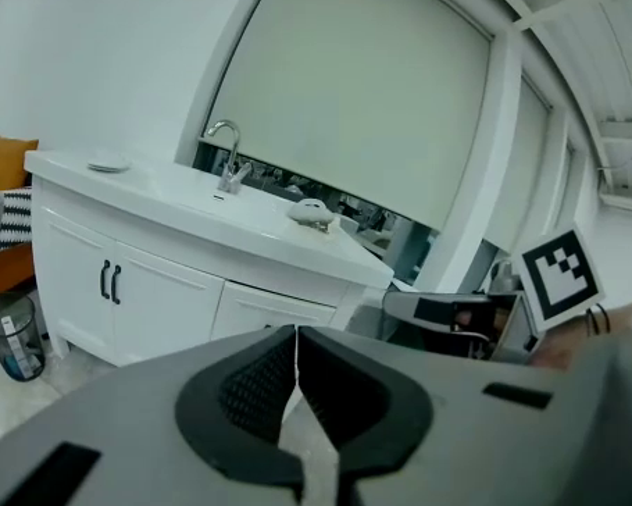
The camera's distance to point x=413, y=127 comes out to 1055 millimeters.
Comparing point x=192, y=152 with point x=234, y=211, the object at greater depth is point x=192, y=152.
As far as I can tell, point x=278, y=271 is 489 millimeters from the camera.
The estimated depth of point x=220, y=243 from the camera is 436 millimeters.
The estimated depth of point x=395, y=178 from the camera is 1147 millimeters.
